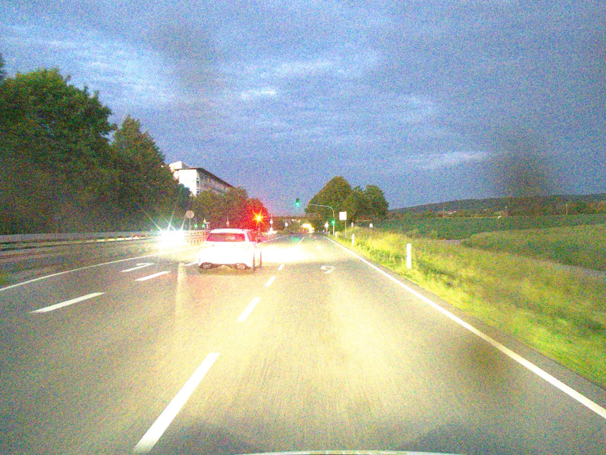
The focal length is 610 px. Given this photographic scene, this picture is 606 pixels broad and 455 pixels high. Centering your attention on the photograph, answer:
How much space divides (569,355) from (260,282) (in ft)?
35.7

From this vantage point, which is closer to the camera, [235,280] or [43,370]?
[43,370]

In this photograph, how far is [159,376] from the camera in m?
6.36

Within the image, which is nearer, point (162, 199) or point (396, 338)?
point (396, 338)

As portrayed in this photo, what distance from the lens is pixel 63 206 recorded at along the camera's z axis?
168ft

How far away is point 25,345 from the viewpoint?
315 inches

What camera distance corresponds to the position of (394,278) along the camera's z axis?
18.7m

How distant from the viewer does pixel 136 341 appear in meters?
8.37

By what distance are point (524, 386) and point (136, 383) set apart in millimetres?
3832

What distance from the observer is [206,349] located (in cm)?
778

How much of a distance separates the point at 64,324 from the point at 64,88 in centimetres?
4549

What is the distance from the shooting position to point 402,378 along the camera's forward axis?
625 cm

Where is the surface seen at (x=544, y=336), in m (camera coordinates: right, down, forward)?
(3.27, 1.40, 8.19)

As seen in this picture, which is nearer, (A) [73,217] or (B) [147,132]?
(A) [73,217]

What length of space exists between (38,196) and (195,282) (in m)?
30.2

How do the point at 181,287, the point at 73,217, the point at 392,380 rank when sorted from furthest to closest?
the point at 73,217 > the point at 181,287 > the point at 392,380

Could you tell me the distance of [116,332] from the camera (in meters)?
8.86

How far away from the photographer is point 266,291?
14794 mm

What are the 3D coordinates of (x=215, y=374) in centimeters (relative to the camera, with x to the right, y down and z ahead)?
(-91, 146, 644)

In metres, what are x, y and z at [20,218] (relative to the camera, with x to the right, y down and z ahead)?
(-20.49, -0.62, 45.15)

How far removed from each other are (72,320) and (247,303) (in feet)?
11.5

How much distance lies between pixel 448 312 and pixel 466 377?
16.1 ft

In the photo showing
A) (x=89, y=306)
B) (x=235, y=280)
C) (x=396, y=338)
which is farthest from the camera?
(x=235, y=280)
